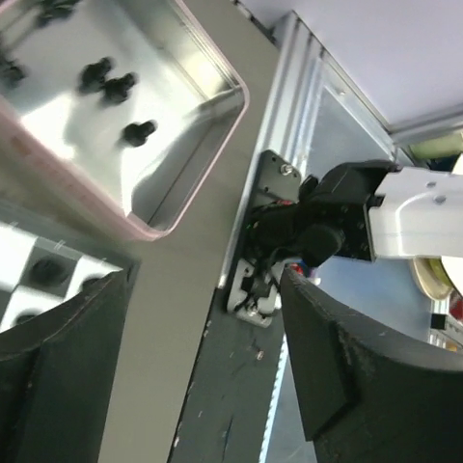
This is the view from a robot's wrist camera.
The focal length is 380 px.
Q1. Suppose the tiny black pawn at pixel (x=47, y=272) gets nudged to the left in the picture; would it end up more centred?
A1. no

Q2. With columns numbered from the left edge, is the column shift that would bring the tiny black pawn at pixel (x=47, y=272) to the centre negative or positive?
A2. positive

